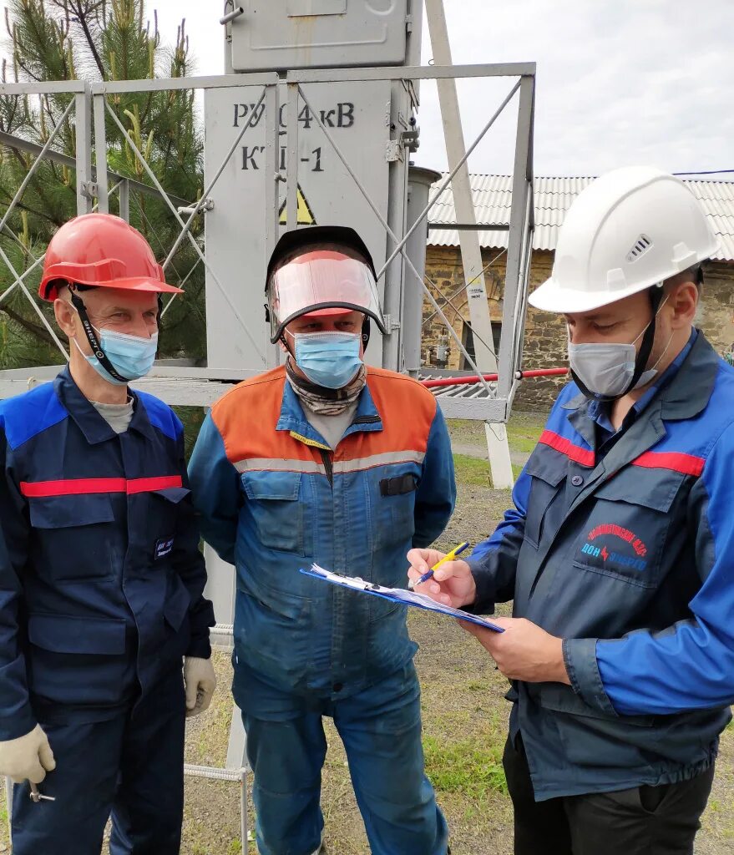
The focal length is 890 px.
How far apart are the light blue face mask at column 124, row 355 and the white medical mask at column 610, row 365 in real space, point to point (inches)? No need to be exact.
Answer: About 32 inches
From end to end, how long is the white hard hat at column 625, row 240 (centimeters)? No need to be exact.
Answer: About 27 centimeters
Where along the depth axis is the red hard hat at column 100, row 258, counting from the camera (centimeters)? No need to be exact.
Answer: About 152 centimeters
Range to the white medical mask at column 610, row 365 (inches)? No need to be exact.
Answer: About 50 inches
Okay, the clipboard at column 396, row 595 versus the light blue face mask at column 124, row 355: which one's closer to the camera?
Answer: The clipboard
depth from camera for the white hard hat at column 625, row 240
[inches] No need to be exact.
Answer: About 48 inches
